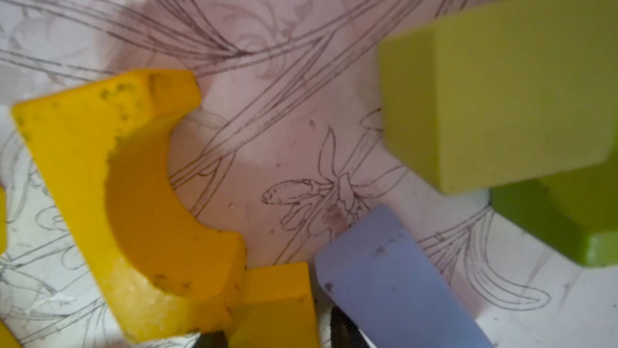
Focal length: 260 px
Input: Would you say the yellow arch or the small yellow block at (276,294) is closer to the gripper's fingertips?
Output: the small yellow block
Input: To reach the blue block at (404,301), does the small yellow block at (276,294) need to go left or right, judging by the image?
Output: right
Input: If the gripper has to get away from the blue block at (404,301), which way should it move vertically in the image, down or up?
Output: down
